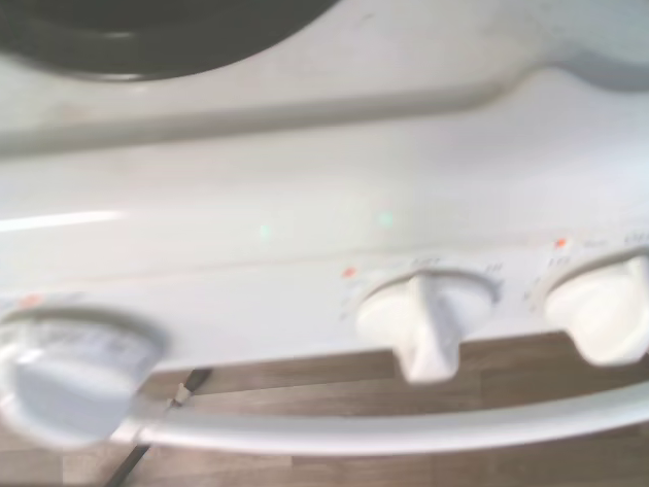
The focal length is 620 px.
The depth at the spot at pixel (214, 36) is 19.0 centimeters.
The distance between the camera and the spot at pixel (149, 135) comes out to 18.8 centimeters.
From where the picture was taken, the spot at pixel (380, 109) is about 18.9 centimeters away.
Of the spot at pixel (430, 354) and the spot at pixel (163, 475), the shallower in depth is the spot at pixel (430, 354).
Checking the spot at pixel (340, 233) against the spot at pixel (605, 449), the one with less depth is the spot at pixel (340, 233).
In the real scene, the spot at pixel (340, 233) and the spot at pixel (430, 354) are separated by 5.6 centimeters, point to point.
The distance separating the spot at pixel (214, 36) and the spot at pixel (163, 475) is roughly 105.3 centimeters.
